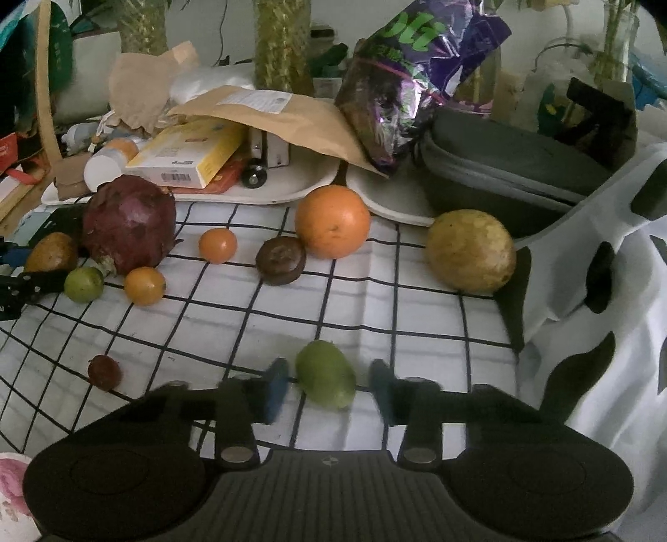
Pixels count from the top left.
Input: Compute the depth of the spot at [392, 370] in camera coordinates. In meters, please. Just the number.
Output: 0.169
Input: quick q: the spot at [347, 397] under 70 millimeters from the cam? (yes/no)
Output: No
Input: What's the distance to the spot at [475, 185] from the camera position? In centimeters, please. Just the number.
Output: 18.8
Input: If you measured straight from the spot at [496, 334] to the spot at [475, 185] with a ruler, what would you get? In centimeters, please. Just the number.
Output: 10.1
